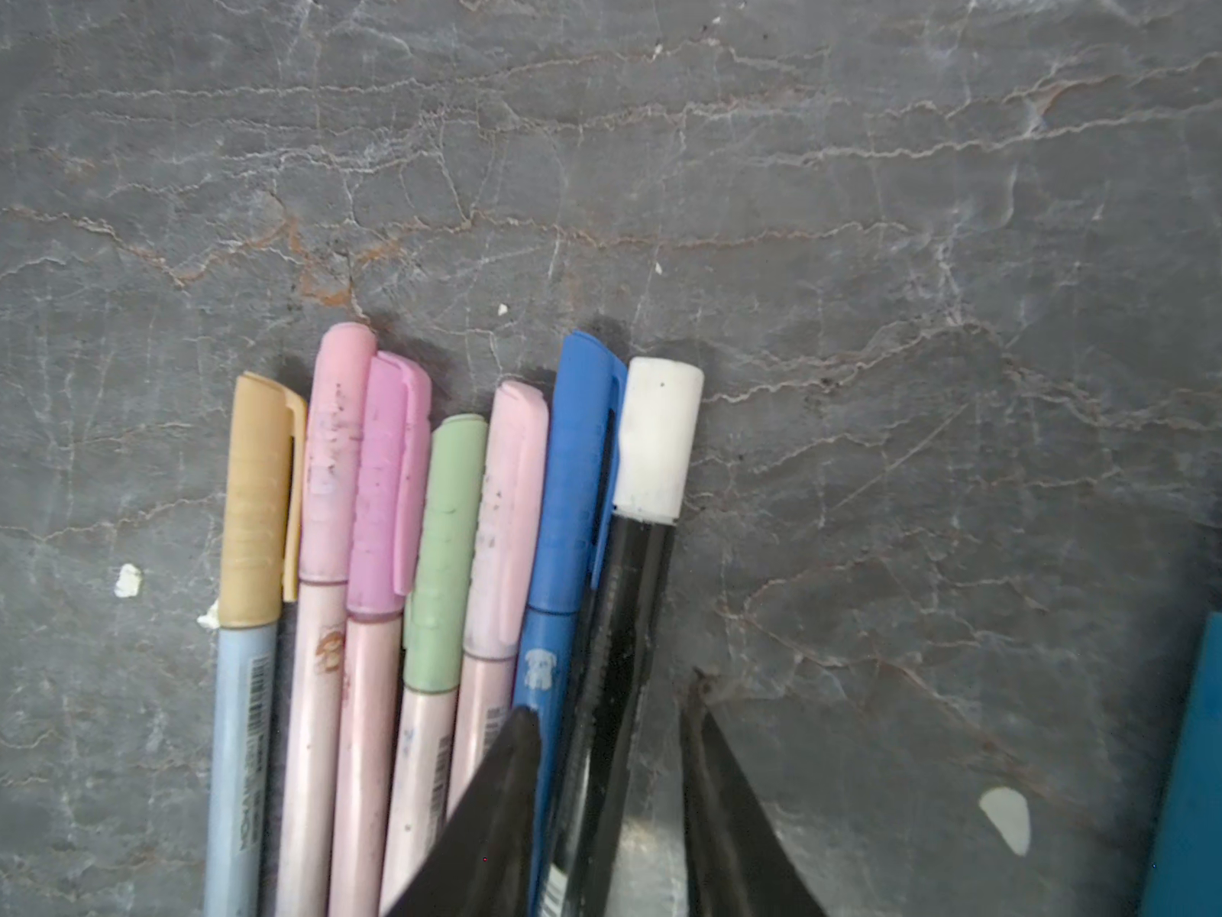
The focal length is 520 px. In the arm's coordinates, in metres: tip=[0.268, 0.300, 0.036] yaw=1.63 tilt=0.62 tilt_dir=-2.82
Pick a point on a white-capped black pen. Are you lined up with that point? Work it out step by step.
White-capped black pen: pixel (625, 594)
Where the gripper would land if lowered straight down: (611, 716)
Error right in the picture ~ 0.003 m
Error up in the picture ~ 0.024 m
Picture right, in the arm's axes = (cos(yaw), sin(yaw)) = (cos(1.63), sin(1.63)) = (-0.059, 0.998)
Picture up, in the arm's axes = (-sin(yaw), cos(yaw)) = (-0.998, -0.059)
Move = error right * picture right + error up * picture up = 0.003 * (-0.059, 0.998) + 0.024 * (-0.998, -0.059) = (-0.024, 0.002) m
Target = tip + move = (0.268, 0.300) + (-0.024, 0.002) = (0.244, 0.302) m
Length of the move = sqrt((-0.024)**2 + 0.002**2) = 0.024 m
Lined up (within 0.02 m)? 0.024 >= 0.02, so no
